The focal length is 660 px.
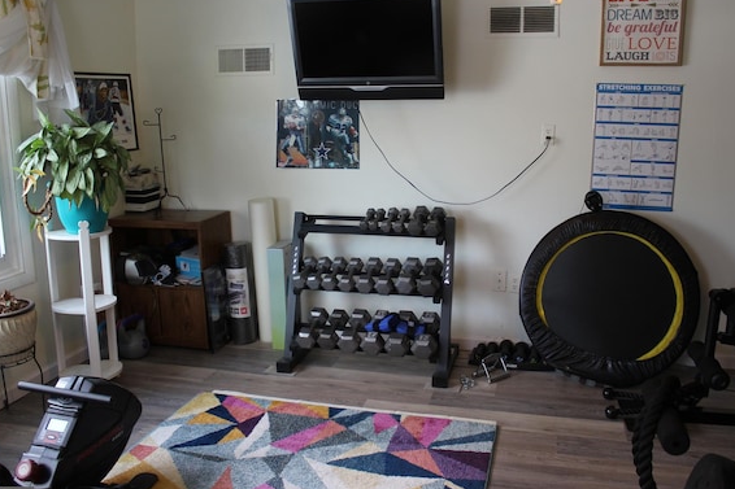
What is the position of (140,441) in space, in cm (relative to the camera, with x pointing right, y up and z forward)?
(-101, -88, 294)

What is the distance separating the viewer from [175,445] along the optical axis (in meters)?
2.91

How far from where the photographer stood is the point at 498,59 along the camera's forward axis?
365 centimetres

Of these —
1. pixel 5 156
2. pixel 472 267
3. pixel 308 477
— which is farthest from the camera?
pixel 472 267

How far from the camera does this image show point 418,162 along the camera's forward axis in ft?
12.7

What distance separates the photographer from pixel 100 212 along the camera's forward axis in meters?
3.40

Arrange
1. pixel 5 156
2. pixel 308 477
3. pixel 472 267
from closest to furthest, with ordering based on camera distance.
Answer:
pixel 308 477 < pixel 5 156 < pixel 472 267

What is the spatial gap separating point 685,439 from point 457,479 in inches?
57.8

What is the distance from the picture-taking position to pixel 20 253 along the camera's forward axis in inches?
133

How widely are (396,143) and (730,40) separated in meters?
1.81

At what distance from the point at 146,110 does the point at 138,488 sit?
2.55 metres

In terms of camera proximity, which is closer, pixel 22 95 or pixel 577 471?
pixel 577 471

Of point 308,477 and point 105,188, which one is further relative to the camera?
point 105,188

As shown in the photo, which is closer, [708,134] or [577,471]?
[577,471]

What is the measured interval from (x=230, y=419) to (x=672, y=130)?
271cm

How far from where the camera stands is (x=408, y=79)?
352 centimetres

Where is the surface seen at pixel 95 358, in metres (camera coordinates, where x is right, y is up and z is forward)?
(-1.39, -0.59, 3.37)

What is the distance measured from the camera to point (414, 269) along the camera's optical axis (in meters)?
3.65

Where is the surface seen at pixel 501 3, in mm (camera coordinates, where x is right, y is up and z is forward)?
(732, 1317, 3594)

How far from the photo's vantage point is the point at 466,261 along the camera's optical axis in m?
3.92

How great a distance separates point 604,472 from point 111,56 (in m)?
3.50

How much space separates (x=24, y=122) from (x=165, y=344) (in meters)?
1.52

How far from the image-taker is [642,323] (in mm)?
3436
